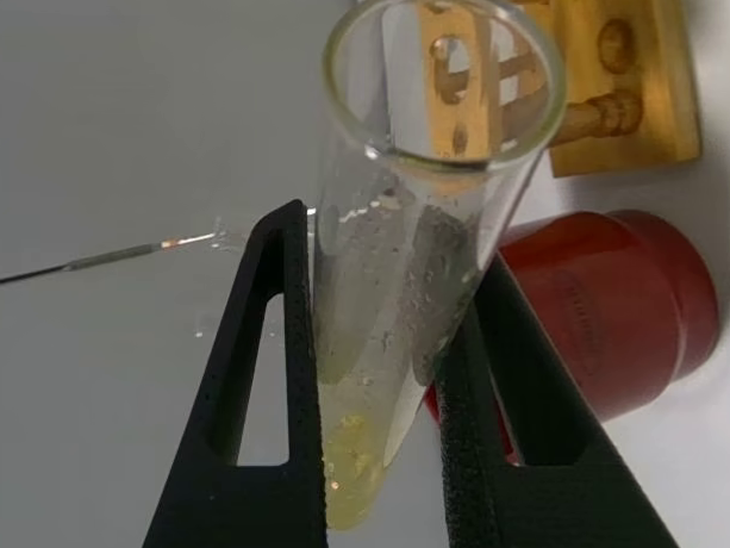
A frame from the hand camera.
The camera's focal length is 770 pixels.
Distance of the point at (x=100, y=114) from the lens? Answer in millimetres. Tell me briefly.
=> Around 393 mm.
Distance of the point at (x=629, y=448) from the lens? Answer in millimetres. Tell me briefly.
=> Around 349 mm.
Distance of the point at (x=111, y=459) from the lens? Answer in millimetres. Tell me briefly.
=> Around 406 mm.
